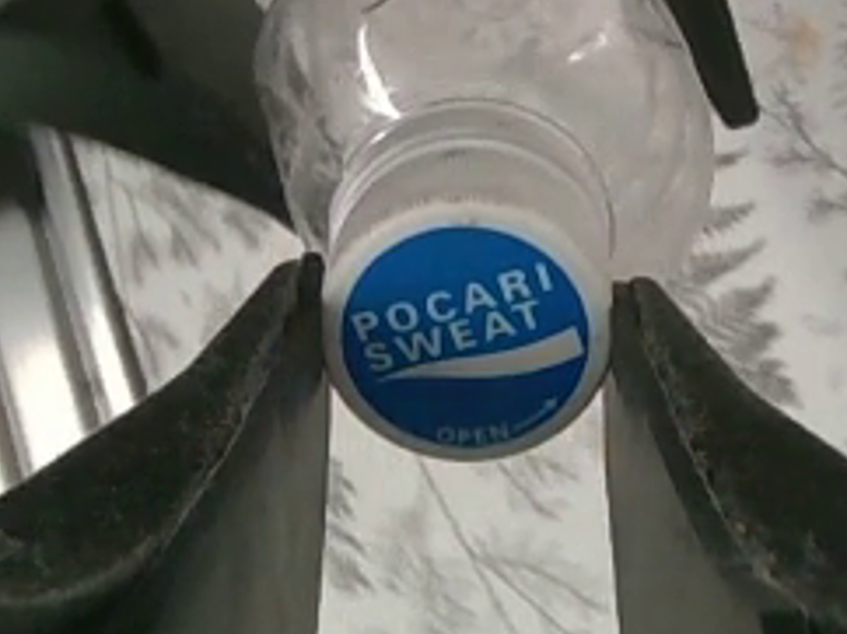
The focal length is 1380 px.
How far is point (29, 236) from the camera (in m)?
0.477
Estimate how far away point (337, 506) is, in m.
0.083
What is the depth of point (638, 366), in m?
0.124
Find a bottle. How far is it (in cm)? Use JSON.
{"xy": [488, 110], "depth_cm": 15.5}
